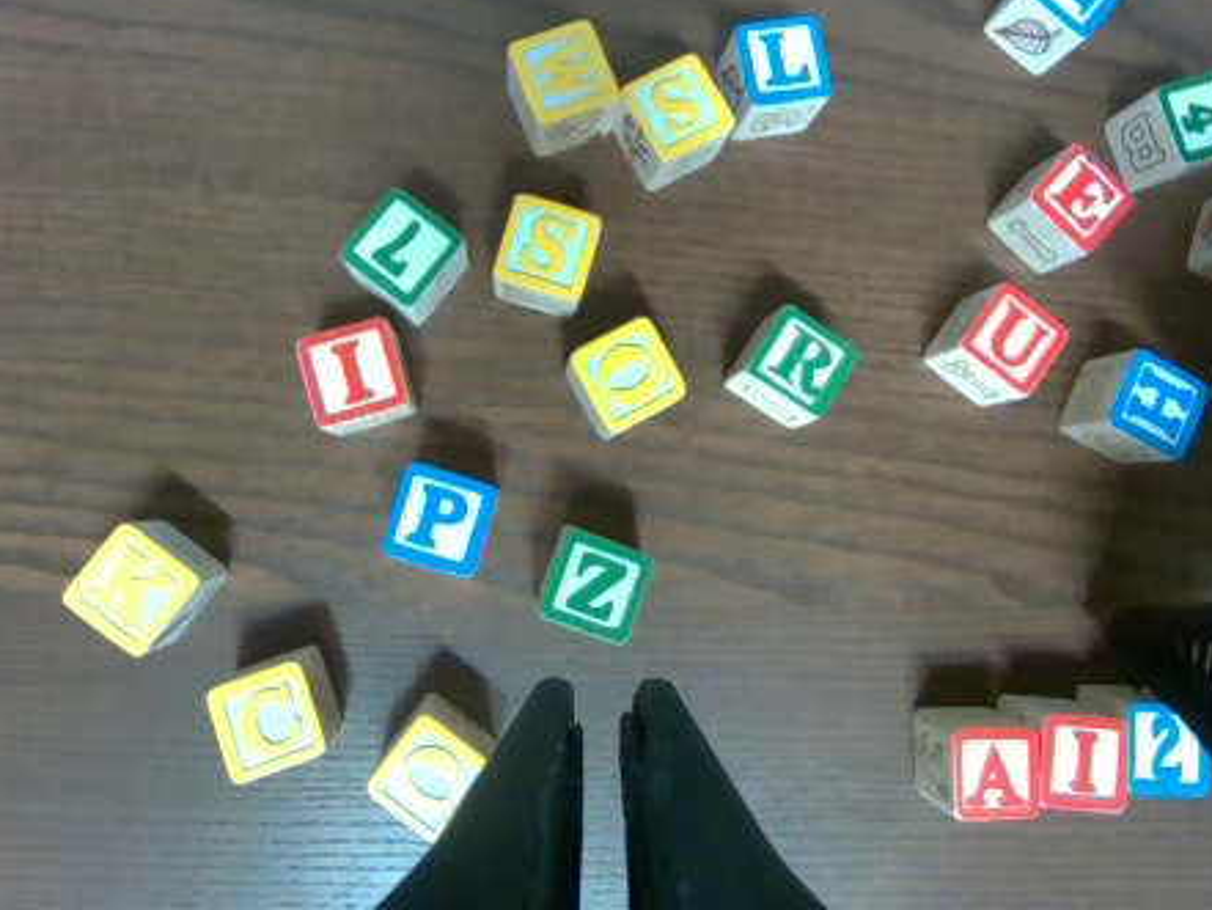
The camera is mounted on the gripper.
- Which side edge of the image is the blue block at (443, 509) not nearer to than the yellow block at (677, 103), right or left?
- Right.
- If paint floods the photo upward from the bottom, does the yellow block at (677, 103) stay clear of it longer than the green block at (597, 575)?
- Yes.
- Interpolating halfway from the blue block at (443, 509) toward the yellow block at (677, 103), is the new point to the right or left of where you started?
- Right.
